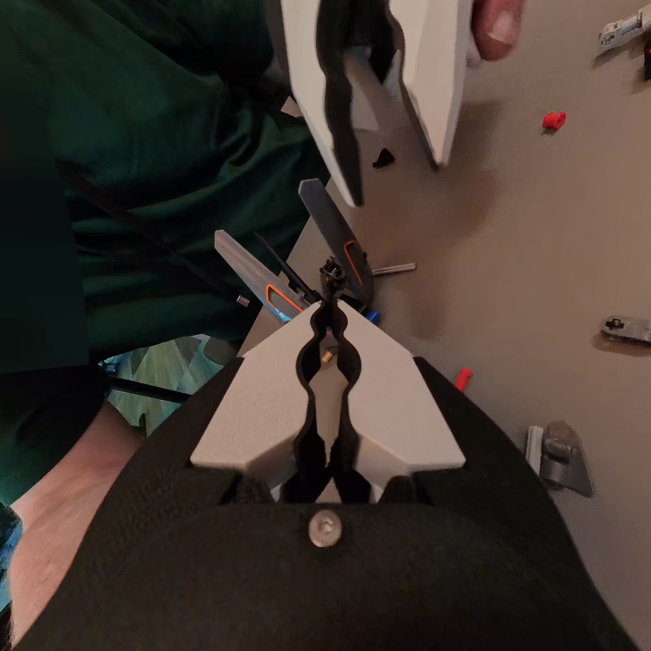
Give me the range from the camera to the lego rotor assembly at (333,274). 16.7 cm.
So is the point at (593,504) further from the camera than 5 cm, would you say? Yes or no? Yes.
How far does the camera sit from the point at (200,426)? 7.1 cm.
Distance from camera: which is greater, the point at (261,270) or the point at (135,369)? The point at (135,369).
